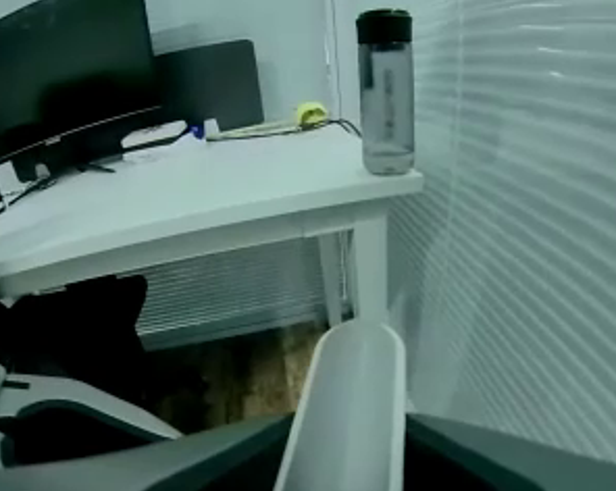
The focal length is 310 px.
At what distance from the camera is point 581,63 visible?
0.186 m

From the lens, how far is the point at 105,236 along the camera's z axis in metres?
0.377

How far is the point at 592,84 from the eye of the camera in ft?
0.598

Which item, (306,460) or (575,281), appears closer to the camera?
(306,460)

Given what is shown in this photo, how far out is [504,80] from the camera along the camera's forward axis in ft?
0.934

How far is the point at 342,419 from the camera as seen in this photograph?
0.082m

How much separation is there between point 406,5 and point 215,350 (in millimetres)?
1258

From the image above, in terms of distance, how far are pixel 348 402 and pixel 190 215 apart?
344 mm

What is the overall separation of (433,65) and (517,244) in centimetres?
29.4

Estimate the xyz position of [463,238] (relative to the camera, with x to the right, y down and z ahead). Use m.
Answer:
(0.230, -0.012, 0.435)

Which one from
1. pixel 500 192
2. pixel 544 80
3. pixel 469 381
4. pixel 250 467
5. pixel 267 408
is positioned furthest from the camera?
pixel 267 408

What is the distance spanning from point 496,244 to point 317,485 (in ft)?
1.250

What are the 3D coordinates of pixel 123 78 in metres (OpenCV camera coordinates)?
(-0.453, -0.406, 0.680)

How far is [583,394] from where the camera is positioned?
0.749 ft

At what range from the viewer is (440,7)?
0.358m

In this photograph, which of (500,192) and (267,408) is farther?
(267,408)

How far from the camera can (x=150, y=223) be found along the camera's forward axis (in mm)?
380

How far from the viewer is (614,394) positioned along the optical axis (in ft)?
0.623

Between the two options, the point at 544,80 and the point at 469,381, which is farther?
the point at 469,381

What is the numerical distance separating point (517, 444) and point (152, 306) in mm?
1315

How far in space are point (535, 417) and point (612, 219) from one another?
26.8 cm

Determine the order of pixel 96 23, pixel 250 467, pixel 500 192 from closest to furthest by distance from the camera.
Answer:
pixel 250 467 → pixel 500 192 → pixel 96 23

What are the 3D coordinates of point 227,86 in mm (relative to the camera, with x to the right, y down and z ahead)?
(-225, -435, 819)
